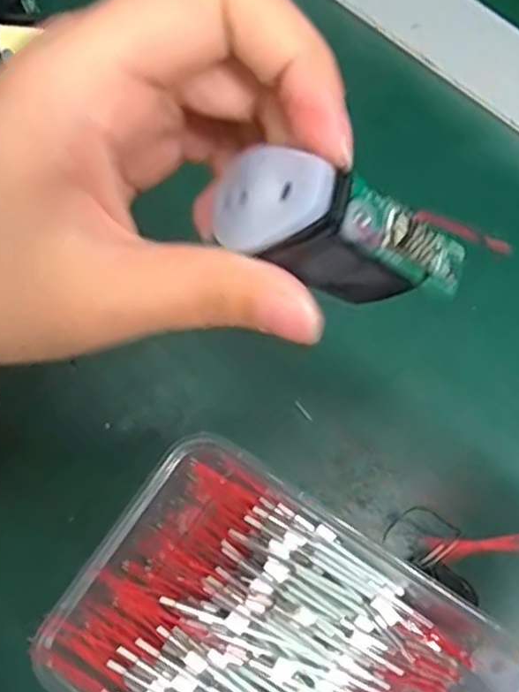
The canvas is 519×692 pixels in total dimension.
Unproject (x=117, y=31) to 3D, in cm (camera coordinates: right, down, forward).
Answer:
(-2.5, -5.6, 13.4)

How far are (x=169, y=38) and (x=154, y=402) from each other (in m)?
0.214

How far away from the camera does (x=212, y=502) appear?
0.275 metres

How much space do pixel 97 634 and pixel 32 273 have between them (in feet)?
0.535

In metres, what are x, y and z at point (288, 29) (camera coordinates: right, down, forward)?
(0.006, -0.057, 0.133)

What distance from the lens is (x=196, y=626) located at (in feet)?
0.842

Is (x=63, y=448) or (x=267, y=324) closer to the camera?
(x=267, y=324)

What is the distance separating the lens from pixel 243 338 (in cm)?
32.5

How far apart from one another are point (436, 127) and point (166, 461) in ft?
0.746

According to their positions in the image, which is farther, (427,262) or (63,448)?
(63,448)

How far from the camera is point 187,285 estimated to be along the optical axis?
0.151 metres

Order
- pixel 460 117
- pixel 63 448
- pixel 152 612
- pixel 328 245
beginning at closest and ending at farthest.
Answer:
pixel 328 245 → pixel 152 612 → pixel 63 448 → pixel 460 117

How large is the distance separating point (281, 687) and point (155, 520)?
8.1 centimetres

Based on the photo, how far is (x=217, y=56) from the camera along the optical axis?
5.64 inches

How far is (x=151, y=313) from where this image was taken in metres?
0.153

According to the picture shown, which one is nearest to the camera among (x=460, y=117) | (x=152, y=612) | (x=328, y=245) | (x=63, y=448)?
(x=328, y=245)

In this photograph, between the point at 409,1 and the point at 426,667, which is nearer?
the point at 426,667

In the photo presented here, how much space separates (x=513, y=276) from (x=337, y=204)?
23.6 cm

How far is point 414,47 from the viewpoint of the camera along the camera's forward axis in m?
0.382

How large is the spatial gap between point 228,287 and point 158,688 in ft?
0.561

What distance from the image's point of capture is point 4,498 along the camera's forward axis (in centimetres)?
32.4

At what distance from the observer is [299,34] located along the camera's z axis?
0.437 feet

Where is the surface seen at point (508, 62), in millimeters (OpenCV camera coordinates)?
(133, -149, 367)
